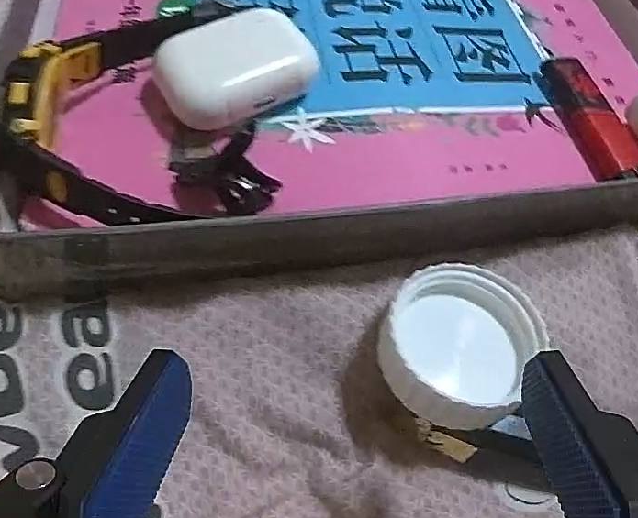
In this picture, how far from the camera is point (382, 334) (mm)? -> 163 mm
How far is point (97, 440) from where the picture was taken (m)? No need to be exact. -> 0.09 m
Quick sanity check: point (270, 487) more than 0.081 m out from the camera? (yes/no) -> yes
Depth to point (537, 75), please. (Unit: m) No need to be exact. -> 0.24 m
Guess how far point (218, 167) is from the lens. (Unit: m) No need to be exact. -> 0.17 m
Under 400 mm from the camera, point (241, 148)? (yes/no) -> yes
